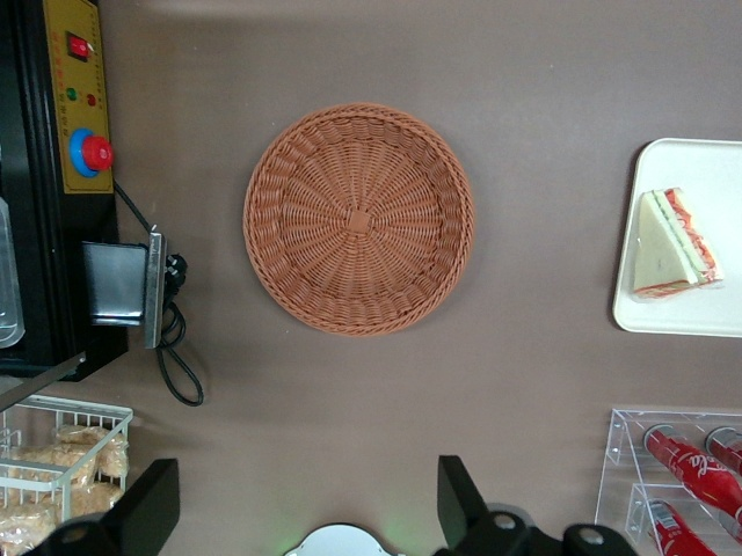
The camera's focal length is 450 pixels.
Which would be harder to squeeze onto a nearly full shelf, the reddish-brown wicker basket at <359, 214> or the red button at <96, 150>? the reddish-brown wicker basket
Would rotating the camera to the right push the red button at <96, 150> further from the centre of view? yes
